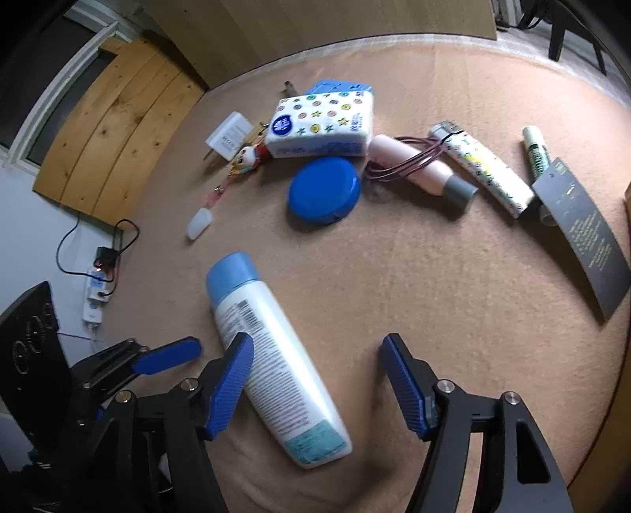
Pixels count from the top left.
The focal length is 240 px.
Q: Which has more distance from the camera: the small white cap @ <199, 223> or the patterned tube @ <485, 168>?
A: the small white cap
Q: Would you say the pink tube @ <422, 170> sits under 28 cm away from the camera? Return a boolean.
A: true
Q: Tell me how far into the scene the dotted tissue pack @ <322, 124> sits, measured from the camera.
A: 14.4 cm
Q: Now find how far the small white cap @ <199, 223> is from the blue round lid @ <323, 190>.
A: 13.7 cm
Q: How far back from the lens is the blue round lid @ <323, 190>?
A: 15.2 cm
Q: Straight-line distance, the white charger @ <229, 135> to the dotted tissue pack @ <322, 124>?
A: 12.7 cm
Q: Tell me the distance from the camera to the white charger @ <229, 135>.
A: 21.5 cm
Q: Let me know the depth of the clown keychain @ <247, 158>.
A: 19.9 cm
